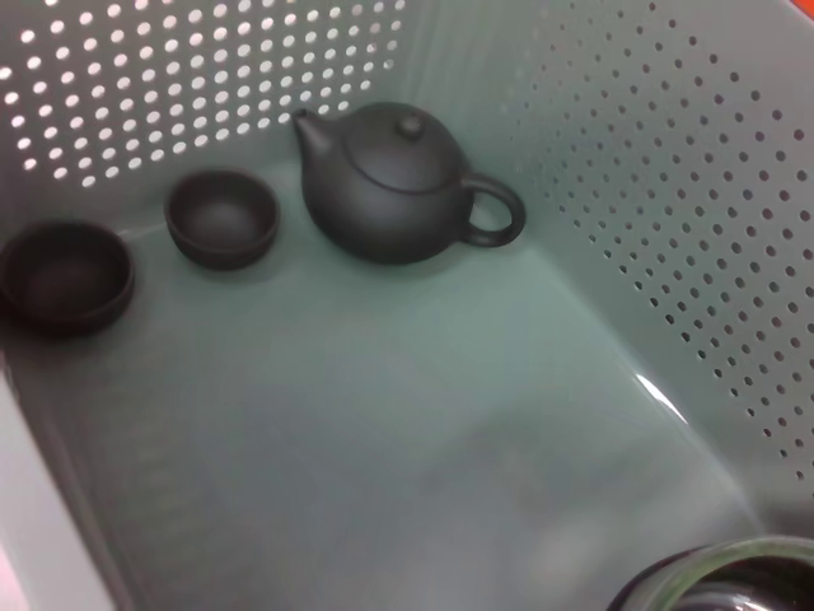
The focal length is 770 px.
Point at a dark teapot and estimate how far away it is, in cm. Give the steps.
Position in the image: (391, 187)
Opposite edges: (403, 104), (420, 260)
Apparent size = sqrt((420 - 403)**2 + (260 - 104)**2) = 157 px
Physical size ~ 6.8 cm
Distance = focal length * physical size / apparent size = 770 * 6.8 / 157 = 33.4 cm
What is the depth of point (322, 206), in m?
0.331
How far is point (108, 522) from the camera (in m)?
0.269
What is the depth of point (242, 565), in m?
0.271
